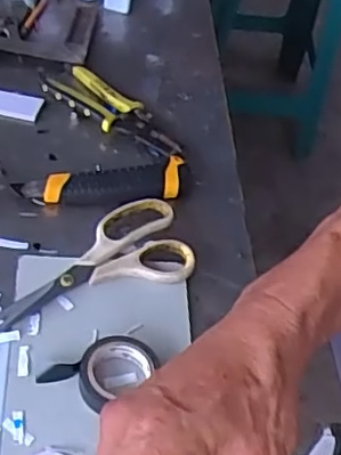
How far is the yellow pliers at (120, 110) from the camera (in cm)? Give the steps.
Edges: (41, 71), (173, 154)
True span parallel to the image plane: about 15.8 cm
Apparent span = sqrt((173 - 41)^2 + (154 - 71)^2) = 156 px
Focal length: about 680 px
Depth = focal length * true span / apparent span = 680 * 15.8 / 156 = 68.9 cm
